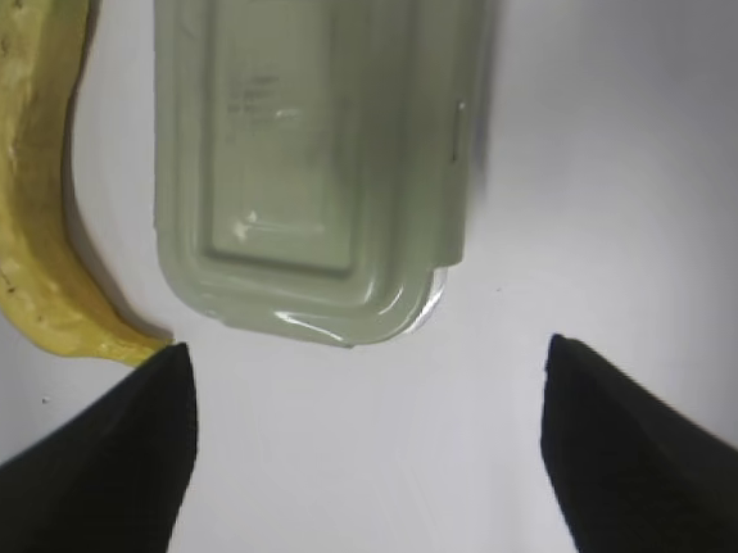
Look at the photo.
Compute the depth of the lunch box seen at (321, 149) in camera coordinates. The depth is 0.189 m.
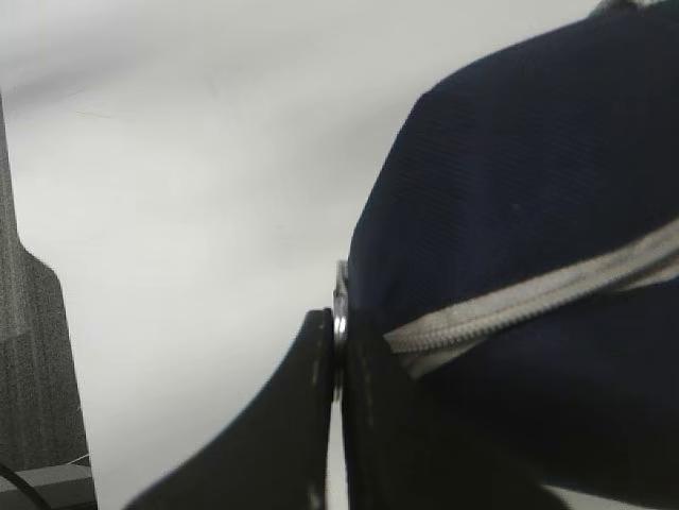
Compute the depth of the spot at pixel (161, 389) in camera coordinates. The depth is 0.332 m.
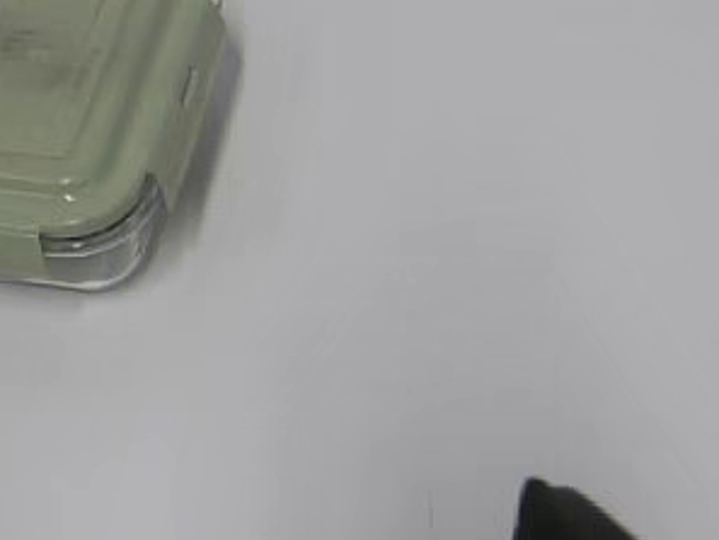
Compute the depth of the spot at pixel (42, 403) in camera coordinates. The depth is 0.391 m.
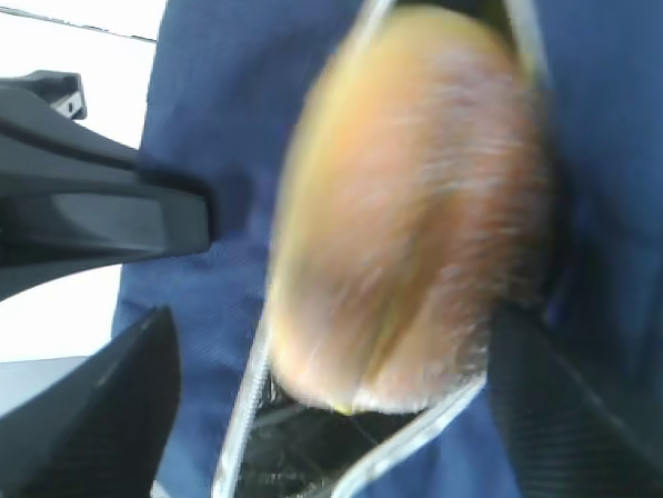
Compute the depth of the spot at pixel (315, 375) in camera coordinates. The depth is 0.118 m.
